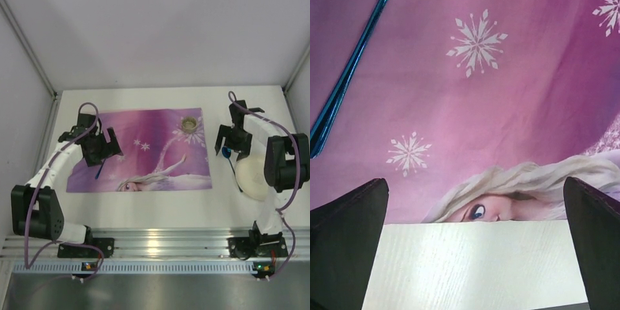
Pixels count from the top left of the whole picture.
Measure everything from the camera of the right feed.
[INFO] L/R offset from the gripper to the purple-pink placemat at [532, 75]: right 4 centimeters
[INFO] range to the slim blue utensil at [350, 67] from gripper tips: 11 centimeters
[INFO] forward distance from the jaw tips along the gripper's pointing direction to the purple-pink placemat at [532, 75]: 11 centimeters
